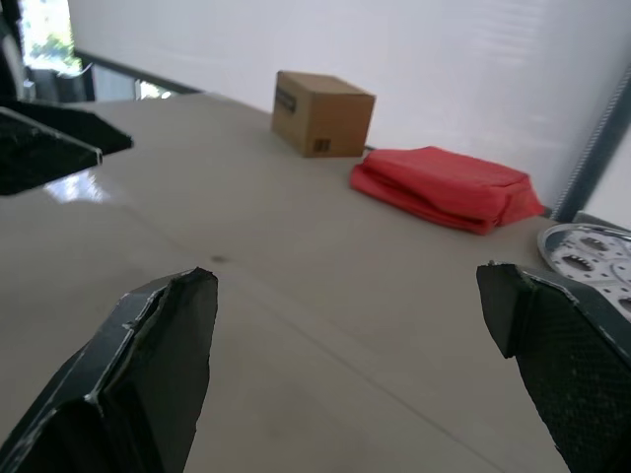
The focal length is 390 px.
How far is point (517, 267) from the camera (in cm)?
8.8
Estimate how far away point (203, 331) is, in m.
0.089
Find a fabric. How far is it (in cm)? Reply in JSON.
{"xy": [458, 191], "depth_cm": 44.4}
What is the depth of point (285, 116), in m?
0.602
